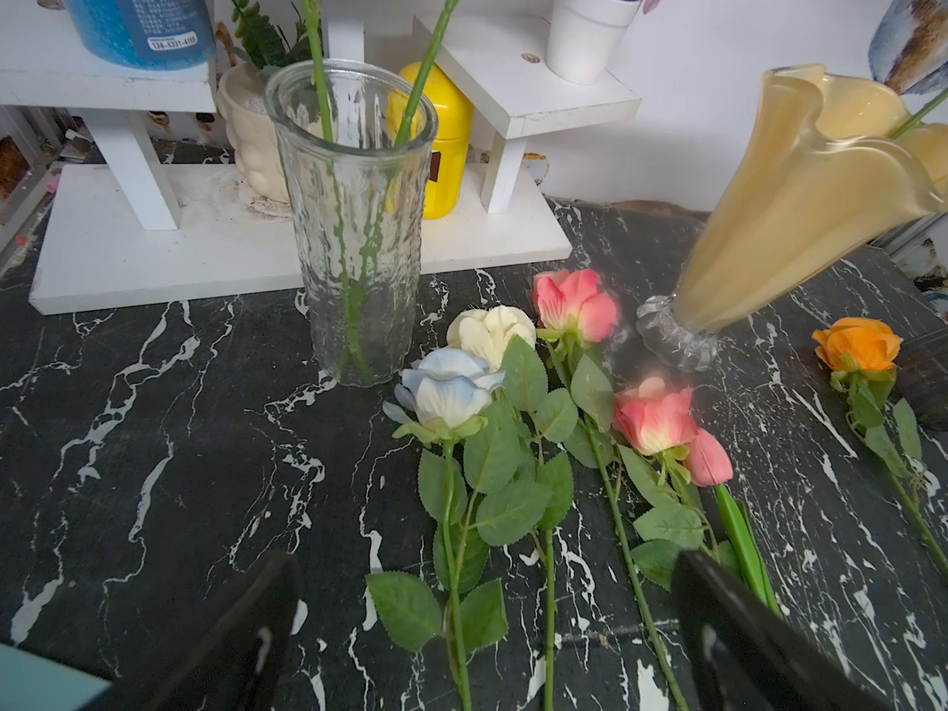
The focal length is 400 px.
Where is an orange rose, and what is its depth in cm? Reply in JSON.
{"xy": [858, 344], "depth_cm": 42.9}
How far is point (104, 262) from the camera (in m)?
0.311
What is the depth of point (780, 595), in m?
0.309
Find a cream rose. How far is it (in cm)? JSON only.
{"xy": [483, 329], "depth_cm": 32.2}
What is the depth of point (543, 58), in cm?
35.0
